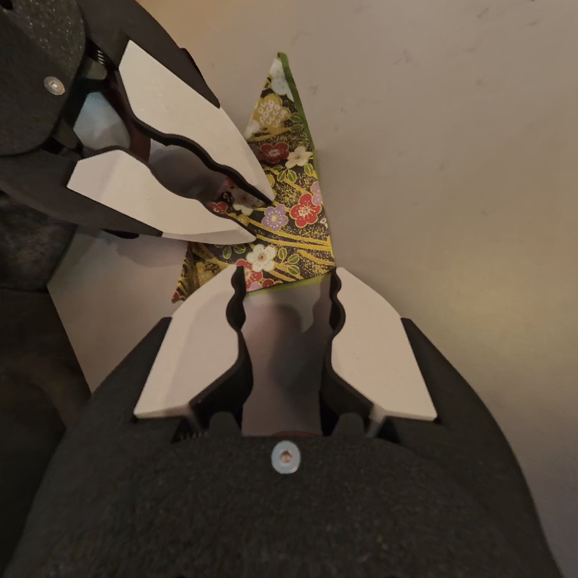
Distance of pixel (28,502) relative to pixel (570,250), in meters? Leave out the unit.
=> 0.349
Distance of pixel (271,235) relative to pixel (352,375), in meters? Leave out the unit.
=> 0.115
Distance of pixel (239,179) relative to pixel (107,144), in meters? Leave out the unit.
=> 0.069
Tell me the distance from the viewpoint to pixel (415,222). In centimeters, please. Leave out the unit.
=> 13.7
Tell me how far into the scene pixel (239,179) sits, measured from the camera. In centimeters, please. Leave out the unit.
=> 14.0
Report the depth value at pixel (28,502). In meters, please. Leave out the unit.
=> 0.161
